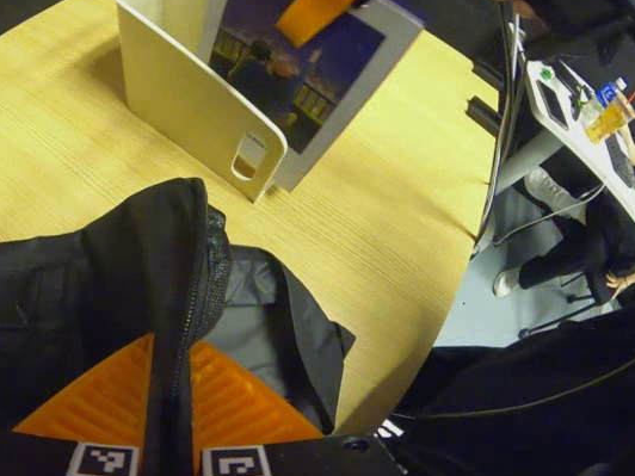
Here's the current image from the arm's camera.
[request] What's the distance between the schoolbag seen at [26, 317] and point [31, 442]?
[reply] 28.1 cm
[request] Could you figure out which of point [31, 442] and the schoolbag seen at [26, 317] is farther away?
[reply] the schoolbag seen at [26, 317]
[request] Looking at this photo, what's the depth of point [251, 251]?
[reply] 38.1 cm
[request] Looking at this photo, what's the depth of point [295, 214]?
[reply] 46.6 cm
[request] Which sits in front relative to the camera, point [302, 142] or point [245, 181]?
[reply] point [302, 142]
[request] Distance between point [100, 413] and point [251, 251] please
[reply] 30.5 cm
